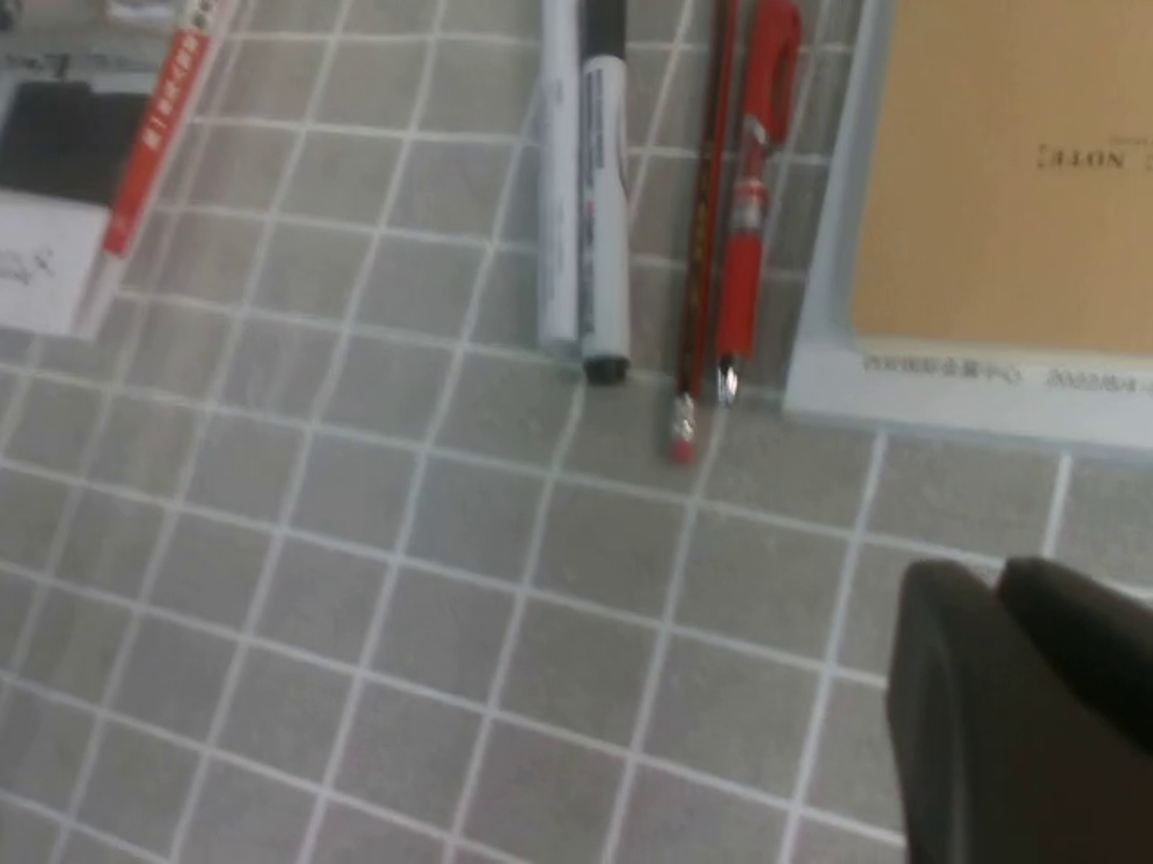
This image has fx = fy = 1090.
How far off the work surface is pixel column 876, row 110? roughly 2.4 centimetres
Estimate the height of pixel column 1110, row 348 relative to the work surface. roughly 2.3 centimetres
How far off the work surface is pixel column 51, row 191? roughly 1.8 centimetres
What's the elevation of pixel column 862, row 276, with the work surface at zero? roughly 3.0 centimetres
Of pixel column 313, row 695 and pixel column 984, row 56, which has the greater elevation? pixel column 984, row 56
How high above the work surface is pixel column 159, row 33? roughly 1.7 centimetres
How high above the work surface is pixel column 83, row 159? roughly 1.8 centimetres
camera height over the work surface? roughly 31.8 centimetres
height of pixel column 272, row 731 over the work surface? roughly 0.0 centimetres
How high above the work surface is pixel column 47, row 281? roughly 1.8 centimetres
